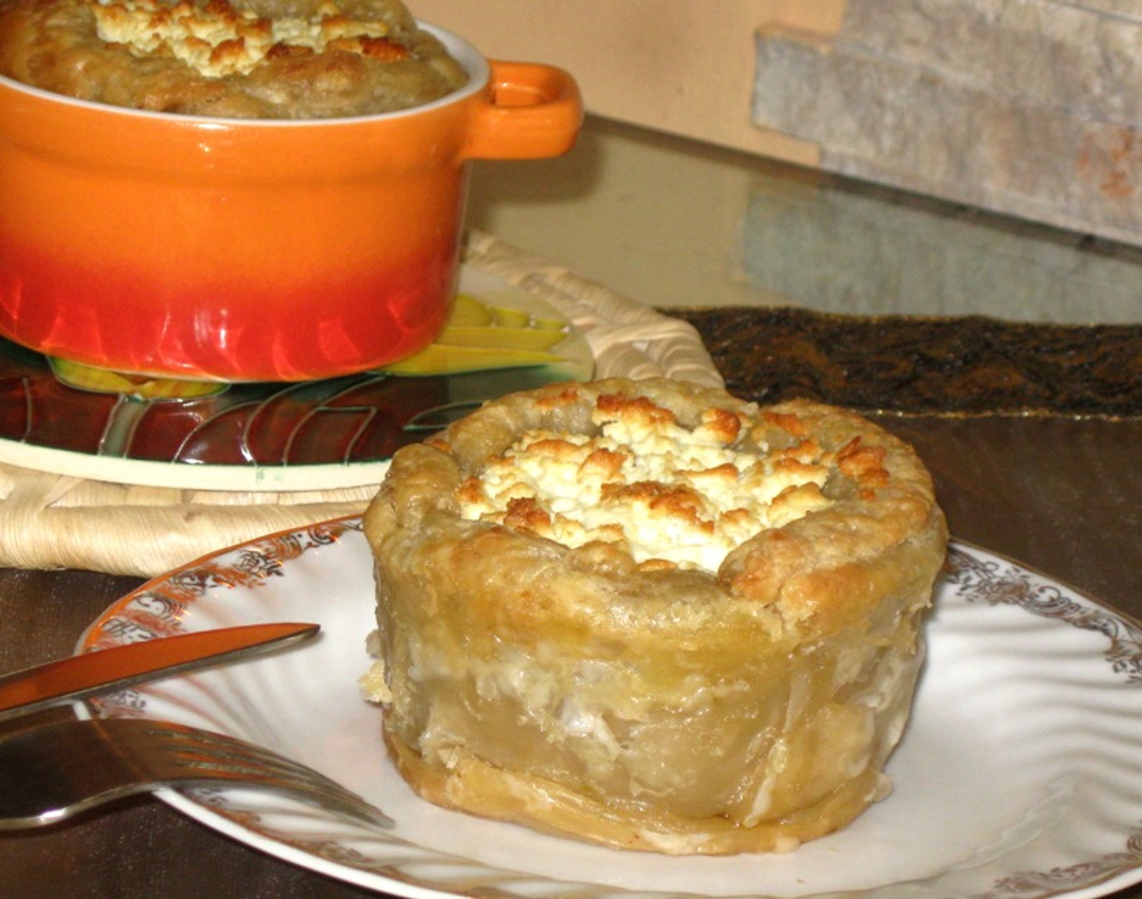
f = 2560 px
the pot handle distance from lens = 23.7 in
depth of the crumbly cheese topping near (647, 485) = 18.1 in
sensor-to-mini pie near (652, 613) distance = 16.7 in
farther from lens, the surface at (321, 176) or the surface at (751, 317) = the surface at (751, 317)
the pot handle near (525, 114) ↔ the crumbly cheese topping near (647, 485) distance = 6.7 in
